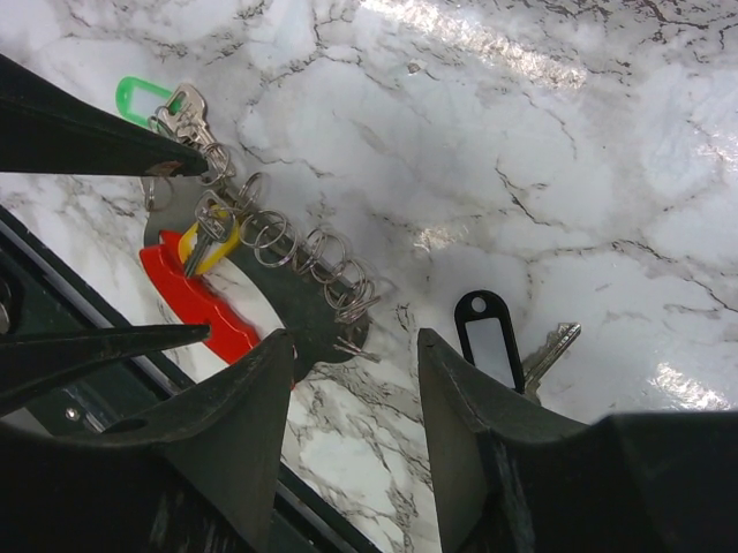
**What depth does the camera see the spot at (156,399) at, in cm?**
30.4

**What depth does the camera see the loose silver key seen at (551,346) at, in cm?**
17.4

**What depth does the camera see the green-headed key seen at (143,92) at, in cm?**
24.2

**What depth does the camera see the spot at (391,372) at, in cm?**
21.1

**What depth does the camera see the spot at (316,323) at, in cm?**
22.0

**What depth does the camera see the spot at (175,399) at, in cm?**
9.0

**Where along the depth axis is the spot at (111,51), counting from the camera, in cm?**
24.7

**I want to know how far the spot at (126,318) is from the camera. I need it in cm.**
29.6

